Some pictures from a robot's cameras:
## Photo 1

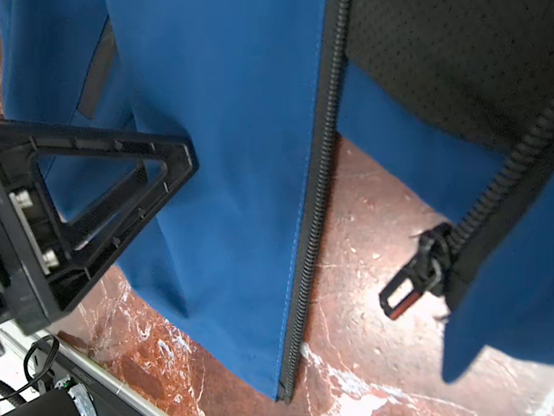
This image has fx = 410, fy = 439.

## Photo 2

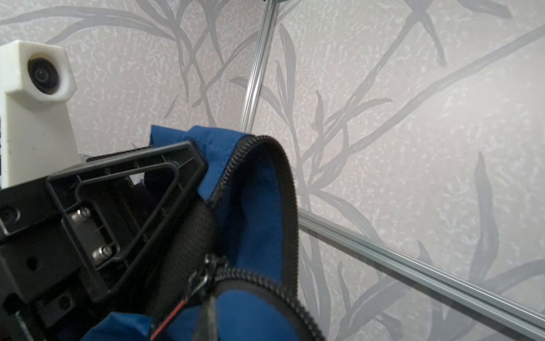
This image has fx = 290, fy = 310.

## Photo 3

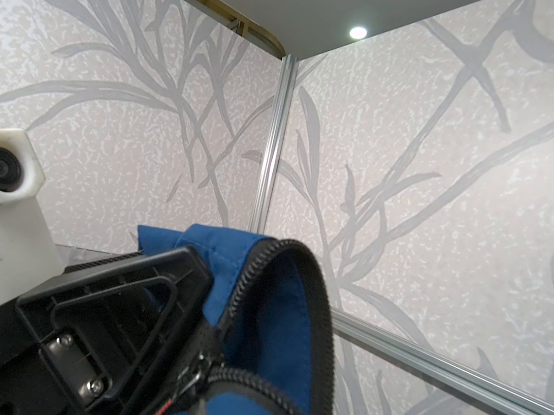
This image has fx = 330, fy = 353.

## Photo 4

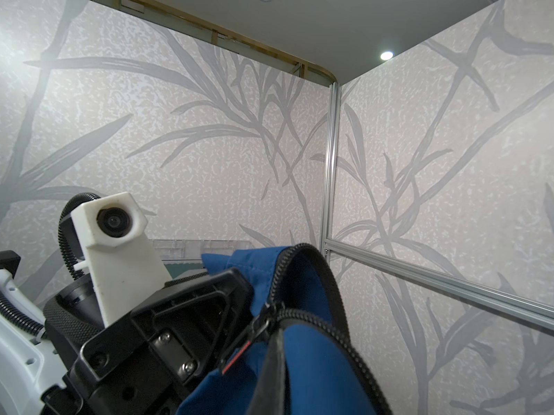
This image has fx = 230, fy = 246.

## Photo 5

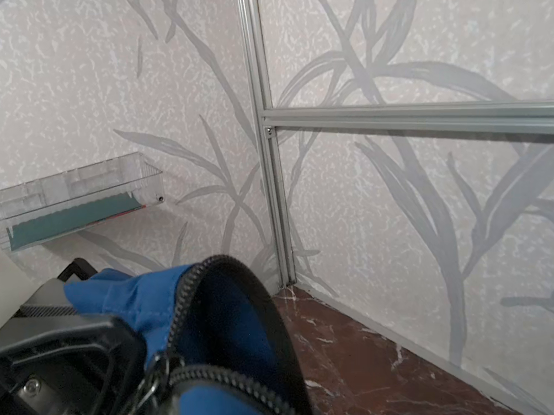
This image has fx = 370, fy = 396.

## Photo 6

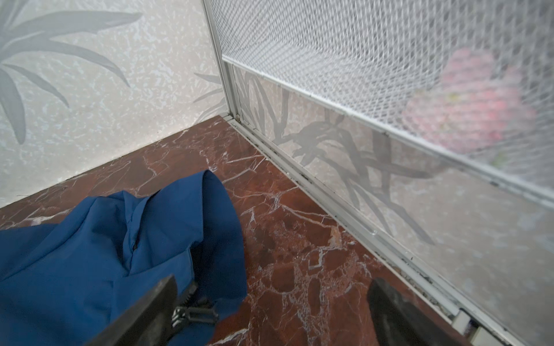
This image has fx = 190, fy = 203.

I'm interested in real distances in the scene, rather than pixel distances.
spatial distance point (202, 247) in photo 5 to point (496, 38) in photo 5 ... 60.1 centimeters
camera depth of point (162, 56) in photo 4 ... 63.7 centimeters
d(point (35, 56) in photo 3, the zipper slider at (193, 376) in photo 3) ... 67.4 centimeters
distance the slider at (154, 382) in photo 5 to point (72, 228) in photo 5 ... 54.6 centimeters
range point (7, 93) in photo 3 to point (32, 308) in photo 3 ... 59.2 centimeters
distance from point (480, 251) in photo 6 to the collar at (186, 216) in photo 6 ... 35.8 centimeters
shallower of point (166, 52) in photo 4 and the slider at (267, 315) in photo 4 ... the slider at (267, 315) in photo 4
